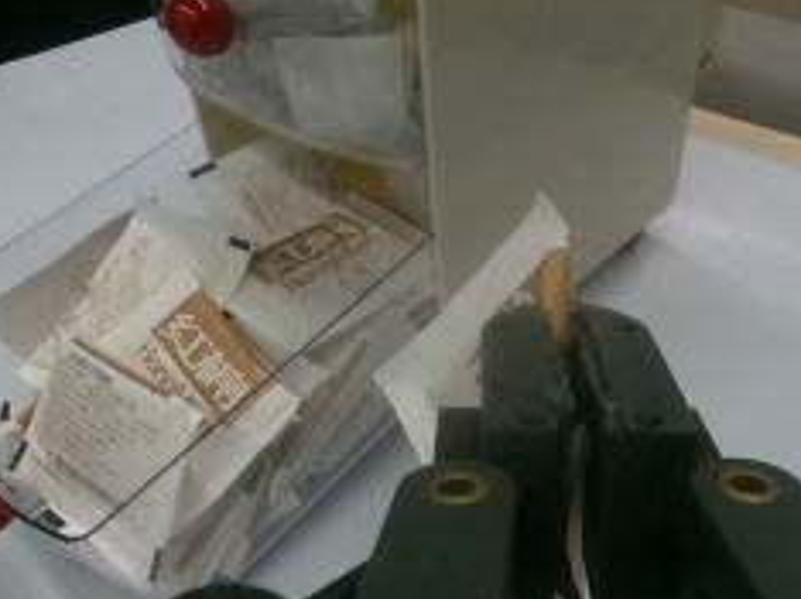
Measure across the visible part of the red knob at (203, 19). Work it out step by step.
Actual size ≈ 1.6 cm
Opposite edges: (178, 45), (222, 1)
Apparent size = sqrt((222 - 178)^2 + (45 - 1)^2) = 62 px
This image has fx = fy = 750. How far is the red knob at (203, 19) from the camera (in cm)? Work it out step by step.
Depth = focal length * actual size / apparent size = 750 * 1.6 / 62 = 19.4 cm
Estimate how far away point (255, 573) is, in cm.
22.5
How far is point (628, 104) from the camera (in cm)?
26.5
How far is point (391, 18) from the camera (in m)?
0.177
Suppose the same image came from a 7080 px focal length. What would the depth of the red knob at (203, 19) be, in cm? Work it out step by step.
Depth = focal length * actual size / apparent size = 7080 * 1.6 / 62 = 182.7 cm
